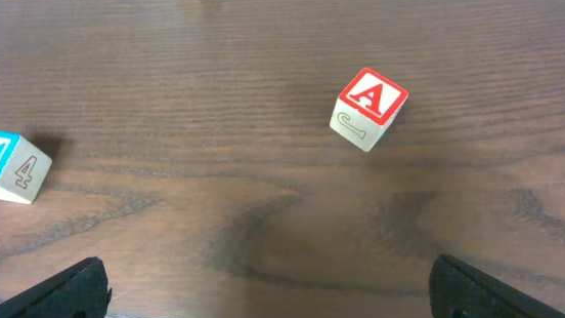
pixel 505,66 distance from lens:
23.8 centimetres.
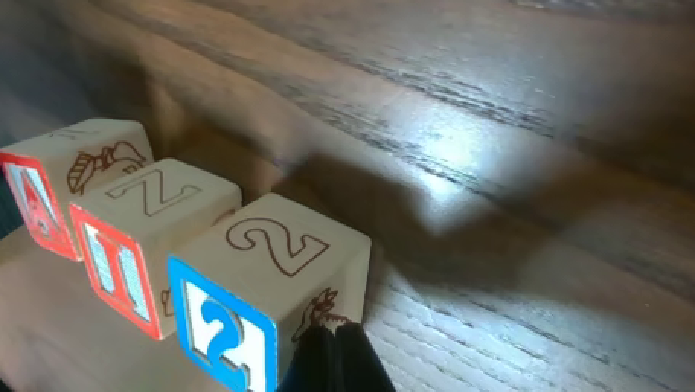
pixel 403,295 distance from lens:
10.4 centimetres.
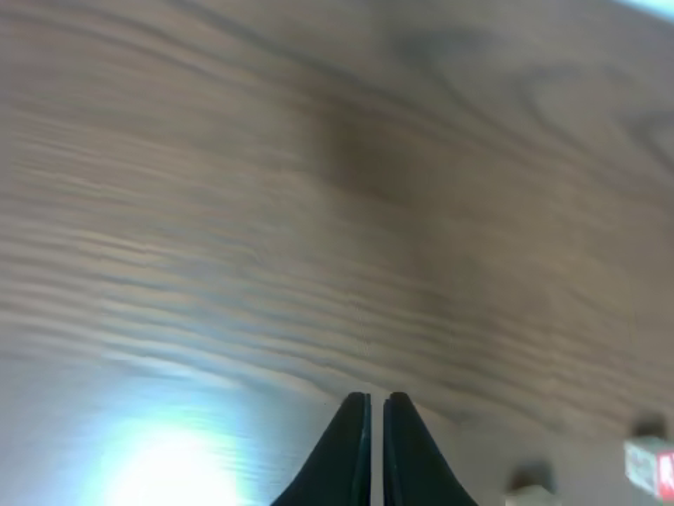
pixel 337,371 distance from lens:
30.7 centimetres.
